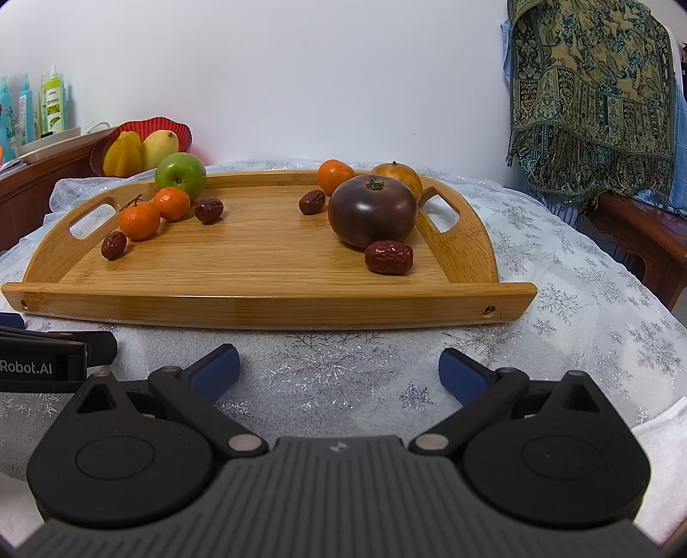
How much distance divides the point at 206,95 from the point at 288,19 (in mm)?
249

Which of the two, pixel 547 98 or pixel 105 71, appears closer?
pixel 547 98

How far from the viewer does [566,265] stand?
24.8 centimetres

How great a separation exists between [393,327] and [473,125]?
2.126 ft

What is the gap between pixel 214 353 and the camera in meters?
0.116

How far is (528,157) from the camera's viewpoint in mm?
509

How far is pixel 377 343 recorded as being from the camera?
0.165m

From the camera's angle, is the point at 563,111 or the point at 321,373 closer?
the point at 321,373

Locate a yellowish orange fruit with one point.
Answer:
(399,174)

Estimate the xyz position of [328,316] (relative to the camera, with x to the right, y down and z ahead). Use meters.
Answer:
(-0.006, 0.021, 0.161)

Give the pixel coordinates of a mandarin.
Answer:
(335, 176)

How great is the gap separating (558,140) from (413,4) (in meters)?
0.414

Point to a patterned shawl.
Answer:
(593, 99)

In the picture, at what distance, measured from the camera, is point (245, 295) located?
0.498ft

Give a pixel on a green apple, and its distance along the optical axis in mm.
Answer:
[180,173], 285 mm

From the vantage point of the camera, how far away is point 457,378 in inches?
4.50

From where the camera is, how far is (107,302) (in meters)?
0.150

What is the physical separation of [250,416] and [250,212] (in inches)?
8.31

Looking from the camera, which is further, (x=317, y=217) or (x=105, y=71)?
(x=105, y=71)

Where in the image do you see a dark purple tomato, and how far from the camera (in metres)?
(372, 210), 0.209 metres

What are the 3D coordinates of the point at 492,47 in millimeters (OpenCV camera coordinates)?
(343, -512, 526)

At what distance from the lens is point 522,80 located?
1.721 ft

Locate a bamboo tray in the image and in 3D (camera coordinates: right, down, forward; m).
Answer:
(258, 275), at (-0.053, 0.000, 0.201)
